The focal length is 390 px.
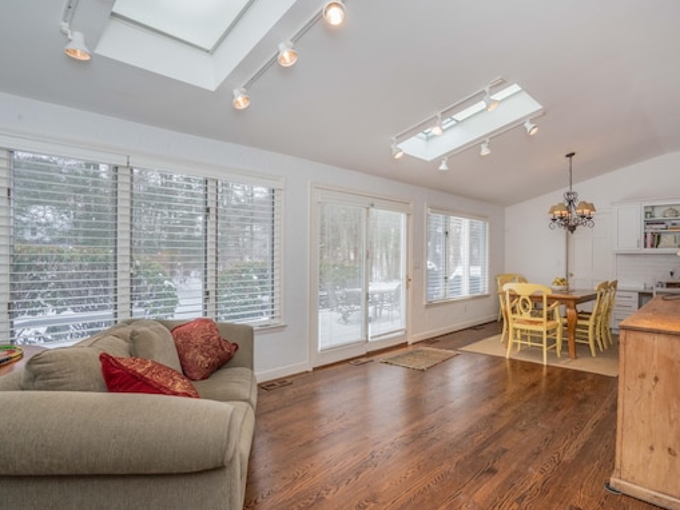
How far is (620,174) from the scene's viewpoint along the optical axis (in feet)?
21.4

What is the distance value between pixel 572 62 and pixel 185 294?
3698 mm

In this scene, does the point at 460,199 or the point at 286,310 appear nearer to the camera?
the point at 286,310

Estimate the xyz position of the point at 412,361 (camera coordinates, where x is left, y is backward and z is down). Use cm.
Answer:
(-89, -467, 129)

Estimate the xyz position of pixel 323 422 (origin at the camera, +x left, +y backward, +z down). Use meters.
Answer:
(0.12, -2.97, 1.28)

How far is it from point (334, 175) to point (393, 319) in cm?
217

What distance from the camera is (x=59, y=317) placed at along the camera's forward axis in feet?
9.30

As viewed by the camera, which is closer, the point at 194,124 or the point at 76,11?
the point at 76,11

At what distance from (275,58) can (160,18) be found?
2.39 ft

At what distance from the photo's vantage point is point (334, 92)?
3.03 metres

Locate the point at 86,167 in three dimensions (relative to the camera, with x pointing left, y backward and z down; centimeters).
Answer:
(186, -295, -64)

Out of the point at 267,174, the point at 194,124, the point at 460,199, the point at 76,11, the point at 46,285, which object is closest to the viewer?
the point at 76,11

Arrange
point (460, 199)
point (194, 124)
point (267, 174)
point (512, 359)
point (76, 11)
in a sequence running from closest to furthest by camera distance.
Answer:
point (76, 11), point (194, 124), point (267, 174), point (512, 359), point (460, 199)

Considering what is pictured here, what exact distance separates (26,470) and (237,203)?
2730 millimetres

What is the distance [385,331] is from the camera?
5.26 m

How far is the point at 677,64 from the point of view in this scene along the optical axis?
3.23 meters

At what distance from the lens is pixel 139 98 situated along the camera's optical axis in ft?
9.26

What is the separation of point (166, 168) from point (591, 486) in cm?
368

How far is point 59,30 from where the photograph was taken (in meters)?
2.18

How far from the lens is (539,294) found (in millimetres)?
4691

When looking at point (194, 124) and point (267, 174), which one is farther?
point (267, 174)

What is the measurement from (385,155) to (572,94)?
189 cm

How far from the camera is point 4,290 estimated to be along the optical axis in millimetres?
2617
